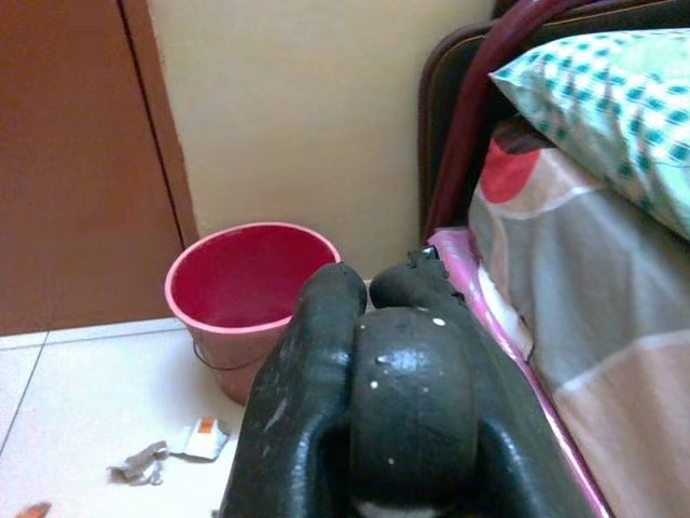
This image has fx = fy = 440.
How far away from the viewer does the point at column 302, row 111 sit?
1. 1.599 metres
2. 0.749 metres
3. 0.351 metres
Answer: 2
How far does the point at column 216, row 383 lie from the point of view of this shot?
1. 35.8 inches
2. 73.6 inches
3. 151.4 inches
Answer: 1
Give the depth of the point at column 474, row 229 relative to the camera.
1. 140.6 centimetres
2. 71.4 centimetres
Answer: 2
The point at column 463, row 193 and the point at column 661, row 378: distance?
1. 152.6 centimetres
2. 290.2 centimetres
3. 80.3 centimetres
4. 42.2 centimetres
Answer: 4
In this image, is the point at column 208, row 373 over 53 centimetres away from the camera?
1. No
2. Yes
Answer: 2
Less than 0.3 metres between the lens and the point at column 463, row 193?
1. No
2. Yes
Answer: 1
